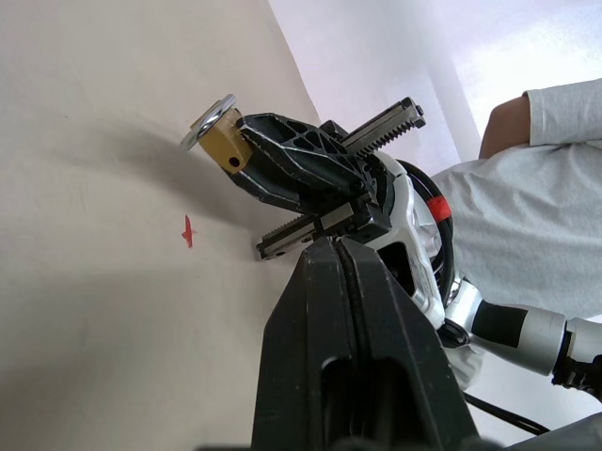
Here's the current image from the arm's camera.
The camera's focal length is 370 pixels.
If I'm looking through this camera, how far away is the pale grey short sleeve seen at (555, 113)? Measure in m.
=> The camera is 0.674 meters from the pale grey short sleeve seen at (555, 113).
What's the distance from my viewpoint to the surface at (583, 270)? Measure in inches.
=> Close to 25.4 inches.
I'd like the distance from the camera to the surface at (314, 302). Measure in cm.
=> 6.7 centimeters, roughly.
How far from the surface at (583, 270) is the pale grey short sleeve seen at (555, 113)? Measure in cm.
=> About 29.0 centimeters apart.
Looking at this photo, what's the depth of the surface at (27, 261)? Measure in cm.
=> Depth: 9.5 centimeters.
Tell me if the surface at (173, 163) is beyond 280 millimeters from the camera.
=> no
